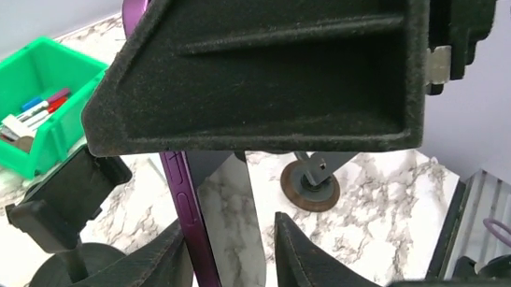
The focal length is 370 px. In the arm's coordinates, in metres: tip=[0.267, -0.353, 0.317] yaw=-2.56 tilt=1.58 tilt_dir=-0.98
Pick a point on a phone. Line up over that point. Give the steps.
Phone: at (208, 181)
Where the gripper would land: (235, 221)
Gap right in the picture ~ -0.014 m
Gap up in the picture ~ -0.004 m
Picture right, in the arm's axes = (cos(yaw), sin(yaw)) = (cos(-2.56), sin(-2.56)) = (-0.836, -0.549)
Picture up, in the arm's axes = (-sin(yaw), cos(yaw)) = (0.549, -0.836)
Move = gap right * picture right + gap up * picture up = -0.014 * (-0.836, -0.549) + (-0.004) * (0.549, -0.836) = (0.010, 0.011) m
Target = tip + move = (0.267, -0.353) + (0.010, 0.011) = (0.277, -0.342) m
Distance to move = sqrt(0.010**2 + 0.011**2) = 0.015 m
Lined up already (within 0.02 m)? 0.015 < 0.02, so yes
